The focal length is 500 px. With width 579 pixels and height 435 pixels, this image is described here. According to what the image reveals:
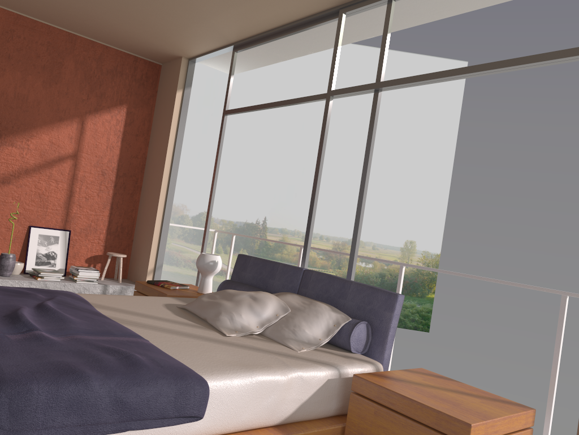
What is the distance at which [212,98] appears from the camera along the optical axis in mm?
23278

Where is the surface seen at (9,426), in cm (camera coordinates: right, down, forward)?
(-85, 64, 153)

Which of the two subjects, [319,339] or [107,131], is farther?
[107,131]

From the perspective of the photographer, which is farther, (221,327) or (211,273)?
(211,273)

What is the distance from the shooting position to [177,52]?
6137mm

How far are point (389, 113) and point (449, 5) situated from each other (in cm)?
1989

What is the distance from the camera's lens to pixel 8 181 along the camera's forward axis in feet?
18.5

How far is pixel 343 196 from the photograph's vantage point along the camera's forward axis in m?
23.2

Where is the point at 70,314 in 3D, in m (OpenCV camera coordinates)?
(-1.15, 0.50, 2.62)

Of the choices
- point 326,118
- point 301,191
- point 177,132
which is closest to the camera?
point 326,118

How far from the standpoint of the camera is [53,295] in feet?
9.92

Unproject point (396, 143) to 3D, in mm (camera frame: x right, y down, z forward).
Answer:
(4948, -3452, 23278)

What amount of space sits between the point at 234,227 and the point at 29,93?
17.5 meters

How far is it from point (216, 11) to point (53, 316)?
3.39 meters

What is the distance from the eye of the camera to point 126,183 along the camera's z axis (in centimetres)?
650

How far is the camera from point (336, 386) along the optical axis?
8.14 ft

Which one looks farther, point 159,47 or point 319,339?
point 159,47

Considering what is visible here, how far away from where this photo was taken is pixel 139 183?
6616 millimetres

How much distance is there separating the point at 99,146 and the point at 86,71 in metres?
0.92

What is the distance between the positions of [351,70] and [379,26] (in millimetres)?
19603

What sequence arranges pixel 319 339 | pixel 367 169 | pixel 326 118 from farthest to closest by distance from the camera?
pixel 326 118
pixel 367 169
pixel 319 339

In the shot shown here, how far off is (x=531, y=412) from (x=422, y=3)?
3.12 meters

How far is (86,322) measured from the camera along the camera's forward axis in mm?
2503
